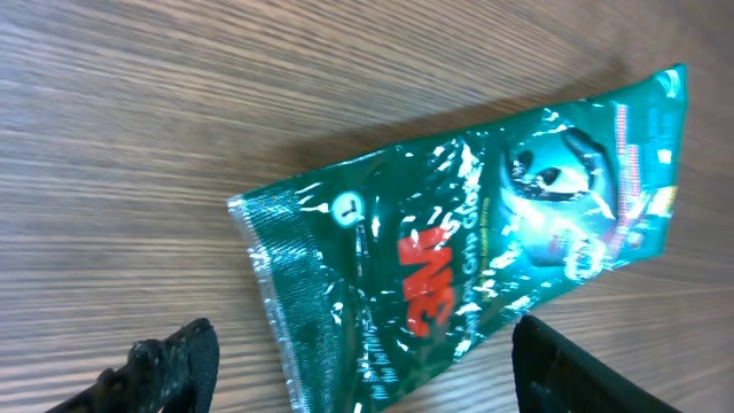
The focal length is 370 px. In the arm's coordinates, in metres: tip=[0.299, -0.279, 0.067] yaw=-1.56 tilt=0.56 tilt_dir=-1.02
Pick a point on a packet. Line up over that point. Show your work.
Packet: at (421, 239)
Where the gripper would land: (292, 267)
Gap right in the picture ≈ 0.062 m
Gap up in the picture ≈ 0.004 m
Picture right, in the arm's axes = (cos(yaw), sin(yaw)) = (cos(-1.56), sin(-1.56)) = (0.011, -1.000)
Picture up, in the arm's axes = (-sin(yaw), cos(yaw)) = (1.000, 0.011)
Move = gap right × picture right + gap up × picture up = 0.062 × (0.011, -1.000) + 0.004 × (1.000, 0.011) = (0.005, -0.062) m
Target = tip + move = (0.299, -0.279) + (0.005, -0.062) = (0.304, -0.341) m
Distance to move = √(0.005² + (-0.062)²) = 0.062 m
Already lined up (within 0.02 m)? 0.062 ≥ 0.02, so no
